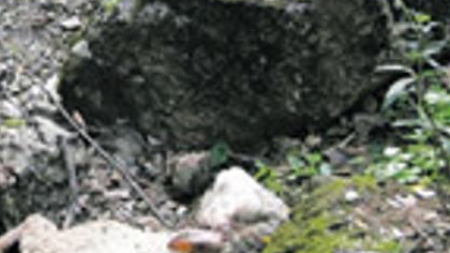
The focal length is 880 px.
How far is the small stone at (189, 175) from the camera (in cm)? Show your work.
Endpoints: (189, 152), (189, 200)
True size ≈ 22.5 cm
Size in the image = 200 − 152 = 48 px
Distance = focal length × true size / size in the image = 880 × 22.5 / 48 = 412.5 cm
